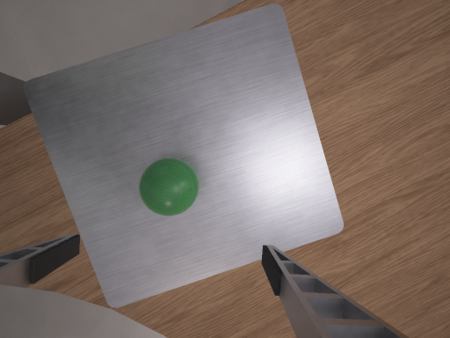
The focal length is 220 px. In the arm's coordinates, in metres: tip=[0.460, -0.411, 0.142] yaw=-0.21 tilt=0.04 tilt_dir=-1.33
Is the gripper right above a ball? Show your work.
Ball: pixel (169, 187)
Spot straight below the gripper: (195, 197)
Gap right in the image ≈ -0.027 m
Gap up in the image ≈ 0.016 m
Image right, in the arm's axes = (cos(yaw), sin(yaw)) = (cos(-0.21), sin(-0.21)) = (0.978, -0.208)
Image up, in the arm's axes = (-sin(yaw), cos(yaw)) = (0.208, 0.978)
Move = gap right × image right + gap up × image up = -0.027 × (0.978, -0.208) + 0.016 × (0.208, 0.978) = (-0.023, 0.021) m
New position = tip + move = (0.460, -0.411) + (-0.023, 0.021) = (0.437, -0.390) m
Length of the move = √((-0.023)² + 0.021²) = 0.031 m
Lined up (within 0.02 m)? 0.031 ≥ 0.02, so no
